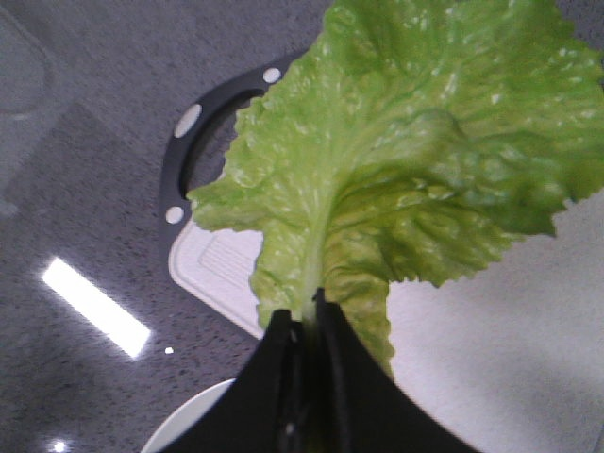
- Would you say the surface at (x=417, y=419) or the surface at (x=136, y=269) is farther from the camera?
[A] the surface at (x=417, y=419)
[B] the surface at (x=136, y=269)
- [B]
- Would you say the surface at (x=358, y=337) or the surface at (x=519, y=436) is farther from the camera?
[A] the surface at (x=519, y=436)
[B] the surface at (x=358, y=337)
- [A]
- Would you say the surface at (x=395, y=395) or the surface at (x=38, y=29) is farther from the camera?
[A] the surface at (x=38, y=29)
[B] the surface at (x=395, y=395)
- [A]
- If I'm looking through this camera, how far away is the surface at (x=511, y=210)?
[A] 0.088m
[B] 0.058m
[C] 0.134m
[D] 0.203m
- [C]
